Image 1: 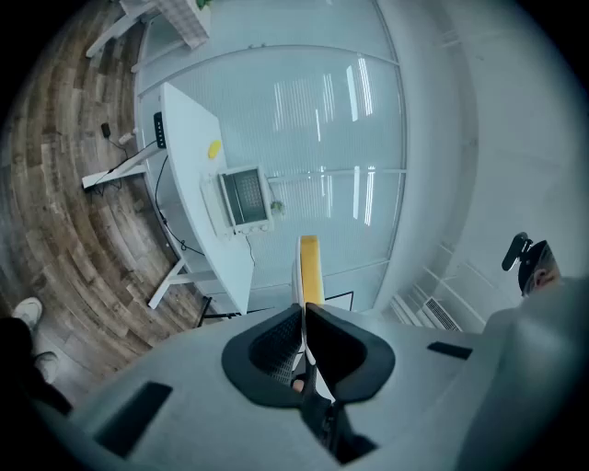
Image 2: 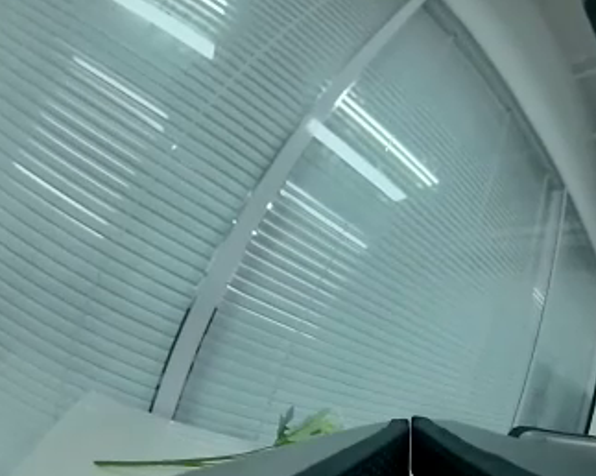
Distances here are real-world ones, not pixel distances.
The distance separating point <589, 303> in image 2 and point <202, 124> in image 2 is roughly 209.2 cm.
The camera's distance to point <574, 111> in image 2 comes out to 123.0 cm.
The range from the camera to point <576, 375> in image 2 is 92.3 cm.
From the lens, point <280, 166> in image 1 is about 100.6 cm away.
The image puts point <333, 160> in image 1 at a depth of 103.3 cm.
